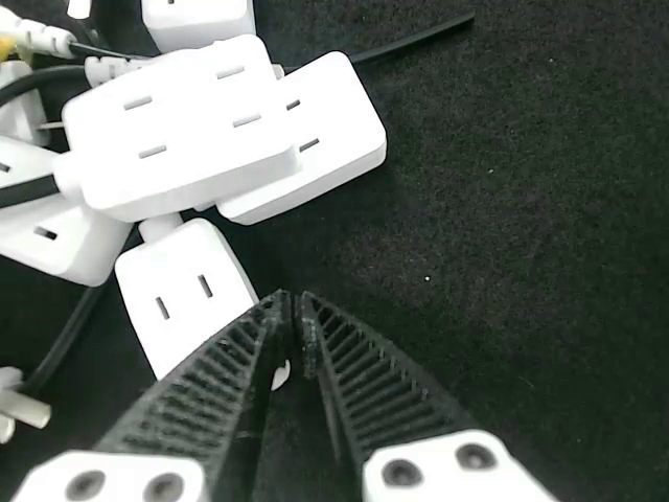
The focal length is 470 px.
Input: Work out which of the spot at pixel (x=172, y=300) and the spot at pixel (x=110, y=46) is closer to the camera. Reply in plain English.
Output: Out of the spot at pixel (x=172, y=300) and the spot at pixel (x=110, y=46), closest to the camera is the spot at pixel (x=172, y=300).
Input: What depth does the camera see the spot at pixel (x=346, y=268) at? Reply in plain English.
Output: From the lens, the spot at pixel (x=346, y=268) is about 140 mm away.
Input: So how far away from us is the spot at pixel (x=109, y=145) in this picture? Reply in plain English.
Output: From the viewpoint of this photo, the spot at pixel (x=109, y=145) is 112 mm away.
Input: If I'm looking through this camera, how far away is the spot at pixel (x=527, y=243)? Reply in plain English.
Output: From the lens, the spot at pixel (x=527, y=243) is about 141 mm away.
Input: Estimate the camera's range to the spot at pixel (x=296, y=265). Reply in plain English.
Output: The camera sees the spot at pixel (x=296, y=265) at a depth of 141 mm.
Input: Looking at this photo, what's the depth of the spot at pixel (x=45, y=388)? Reply in plain English.
Output: From the lens, the spot at pixel (x=45, y=388) is about 135 mm away.
Input: Between the spot at pixel (x=45, y=388) and the spot at pixel (x=346, y=268), what's the distance? Reply in plain English.
Output: A straight line from the spot at pixel (x=45, y=388) to the spot at pixel (x=346, y=268) would be 92 mm long.
